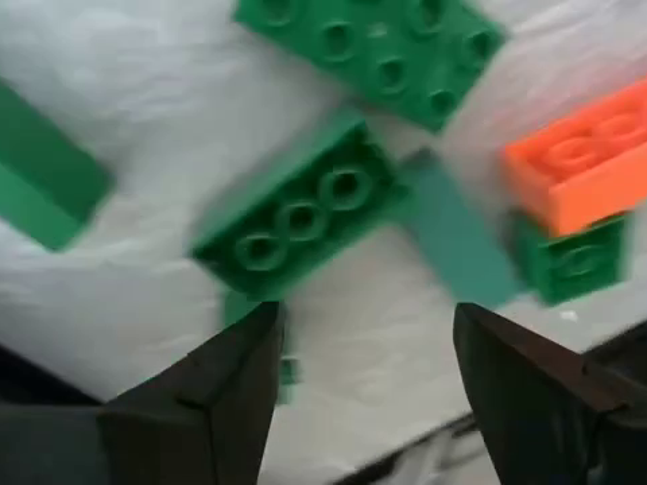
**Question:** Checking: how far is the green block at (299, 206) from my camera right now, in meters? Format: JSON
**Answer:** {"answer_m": 0.131}

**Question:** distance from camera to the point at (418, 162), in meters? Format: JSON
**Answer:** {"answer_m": 0.152}

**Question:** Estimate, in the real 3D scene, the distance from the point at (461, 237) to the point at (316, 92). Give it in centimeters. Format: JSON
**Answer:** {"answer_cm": 7.0}

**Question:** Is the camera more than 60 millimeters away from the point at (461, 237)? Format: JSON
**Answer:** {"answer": true}

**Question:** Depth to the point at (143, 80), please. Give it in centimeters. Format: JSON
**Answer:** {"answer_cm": 12.7}

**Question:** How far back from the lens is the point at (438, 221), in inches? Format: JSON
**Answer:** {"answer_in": 6.0}

